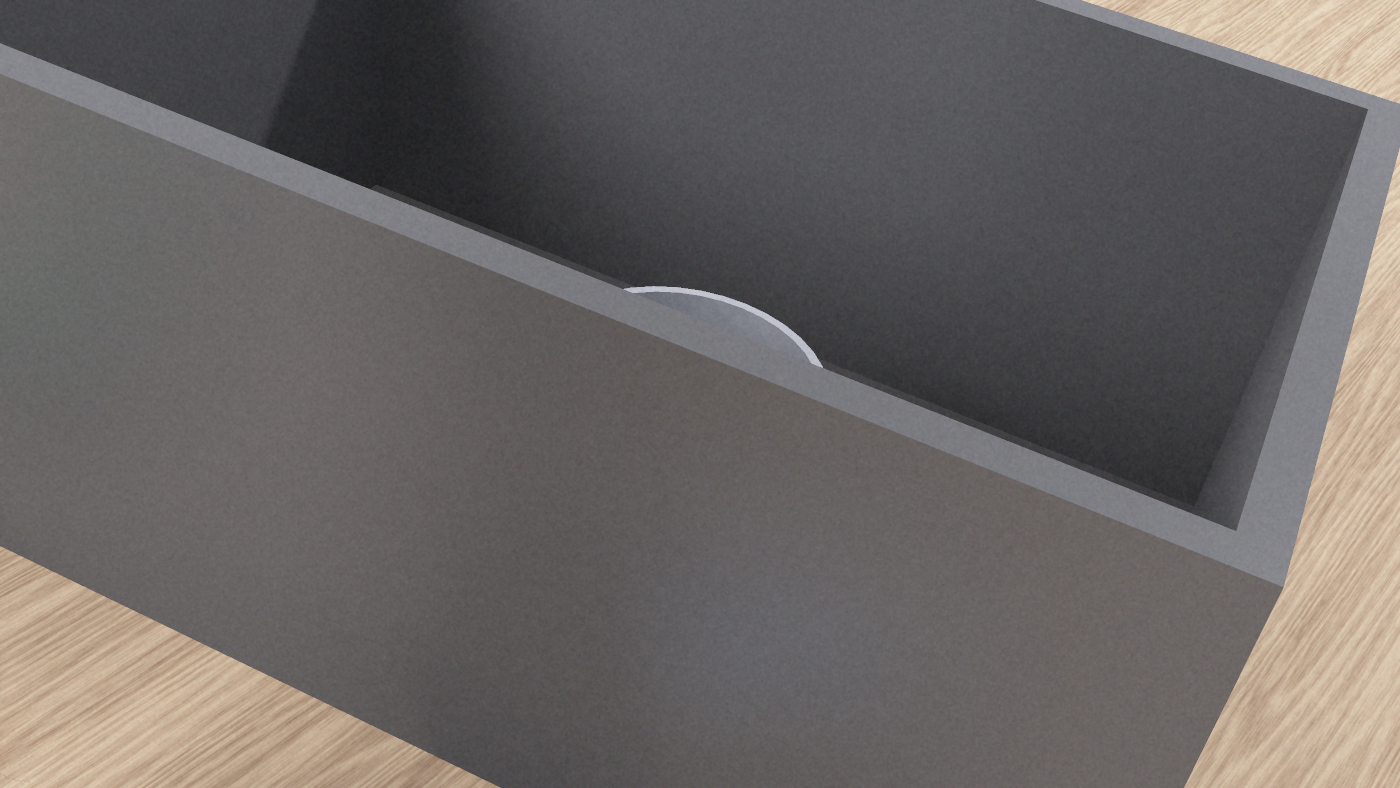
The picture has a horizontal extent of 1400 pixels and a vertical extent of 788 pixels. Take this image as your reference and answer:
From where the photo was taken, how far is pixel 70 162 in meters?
0.439

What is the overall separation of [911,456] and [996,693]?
0.065 m

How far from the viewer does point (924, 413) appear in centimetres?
38.2

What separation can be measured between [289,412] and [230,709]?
10.4cm

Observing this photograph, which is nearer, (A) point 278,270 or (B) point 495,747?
(A) point 278,270

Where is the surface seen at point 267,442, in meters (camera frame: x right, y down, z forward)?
(-0.115, 0.013, 0.462)

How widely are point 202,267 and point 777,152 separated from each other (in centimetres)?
26.2

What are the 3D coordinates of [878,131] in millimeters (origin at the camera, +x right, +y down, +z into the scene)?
(64, -94, 621)

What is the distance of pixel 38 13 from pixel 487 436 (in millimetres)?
198

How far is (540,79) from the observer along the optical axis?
67.1cm

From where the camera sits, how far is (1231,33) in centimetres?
101.3

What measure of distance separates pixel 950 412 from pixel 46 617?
1.091ft

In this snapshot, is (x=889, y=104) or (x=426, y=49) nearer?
(x=889, y=104)

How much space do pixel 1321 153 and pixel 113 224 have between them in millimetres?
369

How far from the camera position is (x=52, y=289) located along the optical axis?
46.7 centimetres

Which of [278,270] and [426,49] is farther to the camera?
[426,49]

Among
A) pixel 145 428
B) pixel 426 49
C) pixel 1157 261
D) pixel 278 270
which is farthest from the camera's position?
pixel 426 49

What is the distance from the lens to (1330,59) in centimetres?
100.5

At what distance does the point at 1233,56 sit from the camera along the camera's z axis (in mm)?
562

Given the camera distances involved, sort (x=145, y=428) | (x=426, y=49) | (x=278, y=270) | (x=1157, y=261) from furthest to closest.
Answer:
(x=426, y=49) > (x=1157, y=261) > (x=145, y=428) > (x=278, y=270)

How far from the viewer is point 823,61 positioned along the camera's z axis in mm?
616

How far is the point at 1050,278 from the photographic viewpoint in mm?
623

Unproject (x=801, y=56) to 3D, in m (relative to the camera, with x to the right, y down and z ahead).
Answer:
(0.036, -0.120, 0.619)
